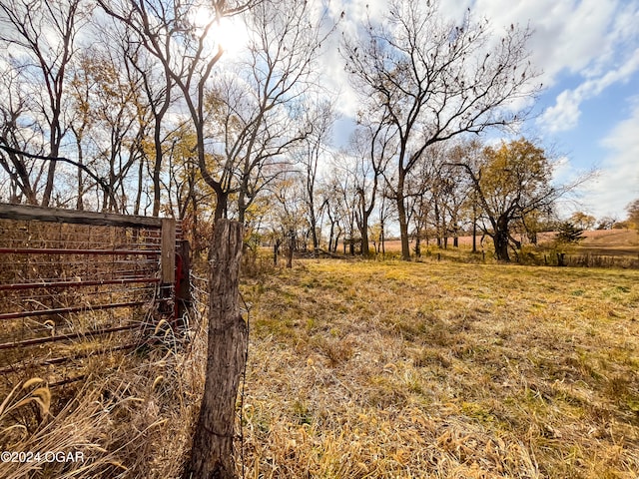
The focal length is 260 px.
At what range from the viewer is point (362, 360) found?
3.48 m

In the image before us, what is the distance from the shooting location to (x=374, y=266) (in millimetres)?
13398

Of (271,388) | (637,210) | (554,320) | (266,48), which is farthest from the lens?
(637,210)

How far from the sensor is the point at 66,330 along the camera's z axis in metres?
2.88

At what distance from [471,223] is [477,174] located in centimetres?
369

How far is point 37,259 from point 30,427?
13.9 feet

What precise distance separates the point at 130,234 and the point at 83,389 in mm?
5849

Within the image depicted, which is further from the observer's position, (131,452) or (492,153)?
(492,153)

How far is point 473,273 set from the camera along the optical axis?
10578 mm

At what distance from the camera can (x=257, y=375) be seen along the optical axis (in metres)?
3.02

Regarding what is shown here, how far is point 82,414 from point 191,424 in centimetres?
61

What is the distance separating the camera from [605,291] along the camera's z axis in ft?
23.8

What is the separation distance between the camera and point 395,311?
549 cm

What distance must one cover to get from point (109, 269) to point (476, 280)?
10345 mm

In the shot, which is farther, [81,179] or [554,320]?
[81,179]

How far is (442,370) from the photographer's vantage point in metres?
3.26

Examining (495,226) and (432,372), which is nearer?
(432,372)

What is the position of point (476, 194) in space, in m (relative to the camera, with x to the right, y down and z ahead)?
(11.12, -3.21, 18.33)

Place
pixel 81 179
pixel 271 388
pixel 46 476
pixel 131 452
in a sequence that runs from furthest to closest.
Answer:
pixel 81 179
pixel 271 388
pixel 131 452
pixel 46 476

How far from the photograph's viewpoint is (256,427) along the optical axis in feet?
7.04

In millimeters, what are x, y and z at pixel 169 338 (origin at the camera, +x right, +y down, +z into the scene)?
(-1625, 1075, 2805)

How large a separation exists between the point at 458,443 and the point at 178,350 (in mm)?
2642

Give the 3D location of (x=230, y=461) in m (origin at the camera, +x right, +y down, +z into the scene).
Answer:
(-0.55, 1.38, 1.61)
